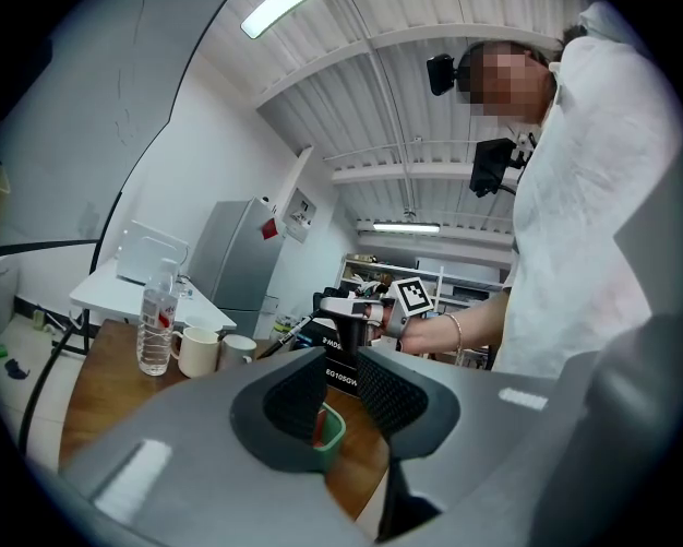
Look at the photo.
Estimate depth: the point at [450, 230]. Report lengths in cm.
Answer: Roughly 296.0 cm.
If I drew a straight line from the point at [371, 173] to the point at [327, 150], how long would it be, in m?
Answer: Just about 0.769 m.
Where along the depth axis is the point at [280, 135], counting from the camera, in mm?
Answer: It's roughly 1793 mm from the lens.
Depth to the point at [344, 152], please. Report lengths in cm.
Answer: Roughly 213.9 cm from the viewpoint.
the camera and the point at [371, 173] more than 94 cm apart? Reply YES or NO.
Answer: YES.
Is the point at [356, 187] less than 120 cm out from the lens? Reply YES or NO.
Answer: NO.
